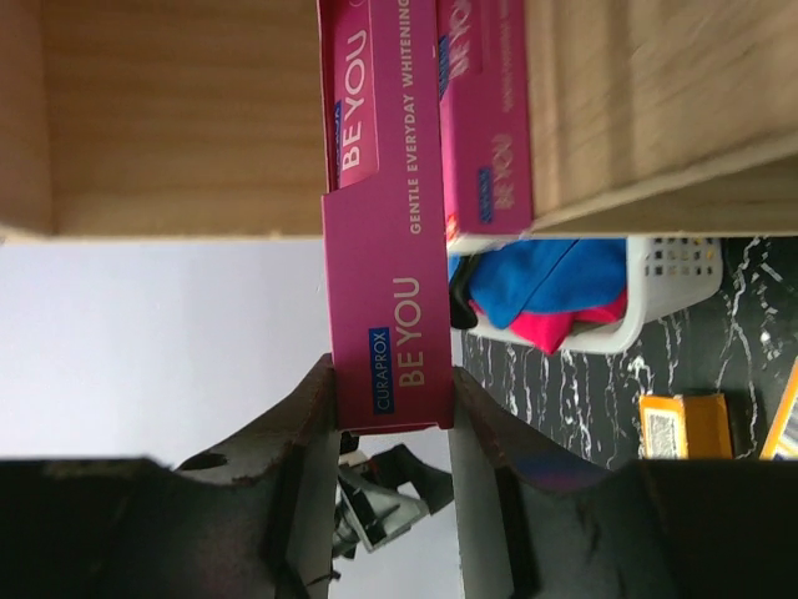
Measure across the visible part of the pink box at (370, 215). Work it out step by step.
Actual size ≈ 3.0 cm
Endpoints: (324, 217), (443, 212)
Size in the image = √((443 - 324)² + (217 - 212)²) = 119 px
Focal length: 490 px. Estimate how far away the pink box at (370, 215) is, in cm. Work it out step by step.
Depth = focal length × actual size / size in the image = 490 × 3.0 / 119 = 12.4 cm
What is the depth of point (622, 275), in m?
0.333
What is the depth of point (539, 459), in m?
0.073
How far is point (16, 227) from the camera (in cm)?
18.3
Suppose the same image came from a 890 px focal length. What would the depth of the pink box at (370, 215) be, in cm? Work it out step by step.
Depth = focal length × actual size / size in the image = 890 × 3.0 / 119 = 22.4 cm
